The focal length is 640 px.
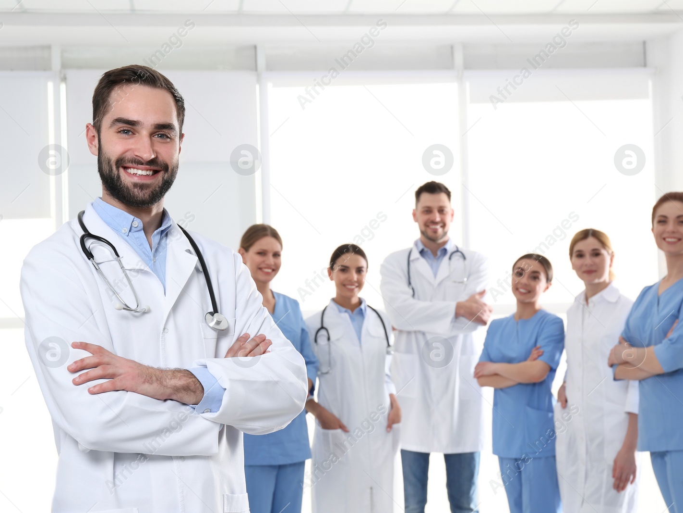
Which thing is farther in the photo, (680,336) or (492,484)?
(492,484)

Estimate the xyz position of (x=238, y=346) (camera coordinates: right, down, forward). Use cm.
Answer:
(-21, 19, 133)

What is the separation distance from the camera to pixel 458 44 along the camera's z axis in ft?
14.0

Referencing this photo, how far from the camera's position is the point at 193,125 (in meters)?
4.03

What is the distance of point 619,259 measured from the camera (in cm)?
434

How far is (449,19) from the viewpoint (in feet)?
13.0

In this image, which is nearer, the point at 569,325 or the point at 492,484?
the point at 569,325

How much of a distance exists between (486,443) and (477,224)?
5.19 feet

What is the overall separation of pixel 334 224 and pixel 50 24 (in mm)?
2032

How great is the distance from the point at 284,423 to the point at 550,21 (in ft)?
11.7

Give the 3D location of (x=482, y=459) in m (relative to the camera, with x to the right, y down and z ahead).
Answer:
(0.89, 1.29, 4.07)

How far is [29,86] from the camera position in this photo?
154 inches

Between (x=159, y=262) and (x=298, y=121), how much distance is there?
9.61 ft

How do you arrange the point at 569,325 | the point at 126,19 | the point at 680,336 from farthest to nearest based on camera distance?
the point at 126,19 → the point at 569,325 → the point at 680,336

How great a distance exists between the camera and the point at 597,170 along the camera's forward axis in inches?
170

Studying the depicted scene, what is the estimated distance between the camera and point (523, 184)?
4.26 m

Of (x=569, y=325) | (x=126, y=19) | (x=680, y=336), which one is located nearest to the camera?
(x=680, y=336)

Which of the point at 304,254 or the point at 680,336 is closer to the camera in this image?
the point at 680,336

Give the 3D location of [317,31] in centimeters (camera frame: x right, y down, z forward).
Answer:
(-15, -139, 395)

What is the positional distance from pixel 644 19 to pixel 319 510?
3531mm

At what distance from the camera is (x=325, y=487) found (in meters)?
2.89

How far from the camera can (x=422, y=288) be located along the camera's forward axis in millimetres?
3099

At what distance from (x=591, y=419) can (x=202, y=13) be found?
9.96 ft
